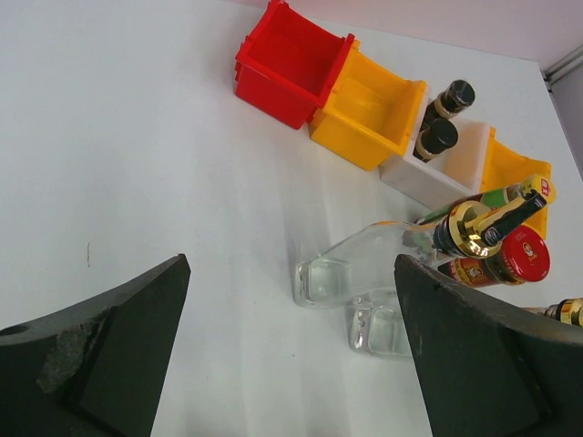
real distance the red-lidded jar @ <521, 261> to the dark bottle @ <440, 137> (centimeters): 17.5
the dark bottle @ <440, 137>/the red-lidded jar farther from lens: dark bottle
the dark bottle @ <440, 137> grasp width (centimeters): 3.6
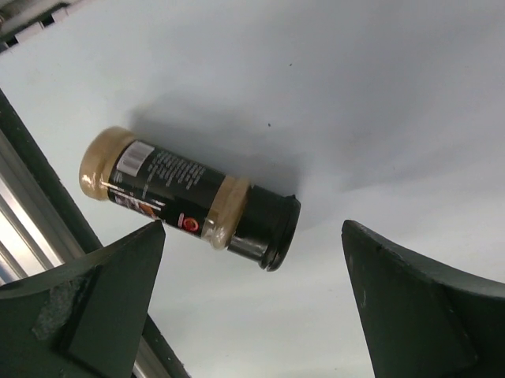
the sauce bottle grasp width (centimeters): 3.3
